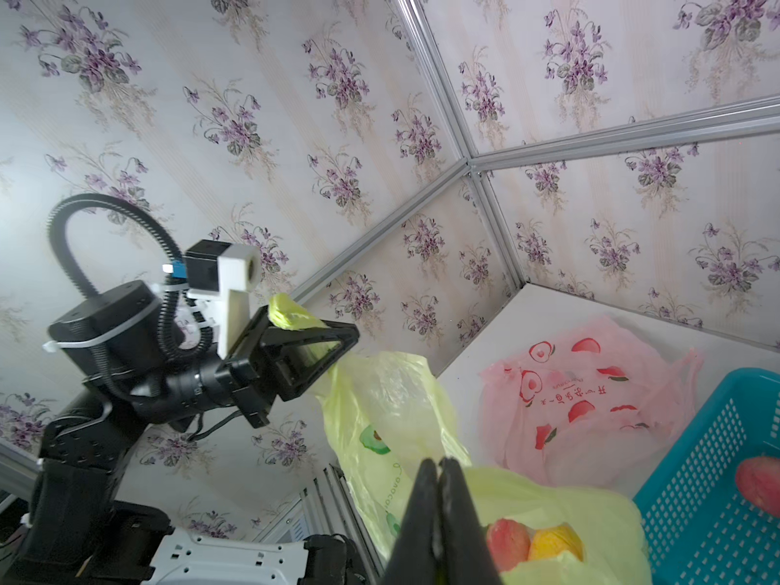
Operator: Does the width of the pink printed bag exceed 5 inches? (Y/N)
Robot: Y
Operator: What is the longest measurement of the pink printed bag in inches? Just the number.
Robot: 15.9
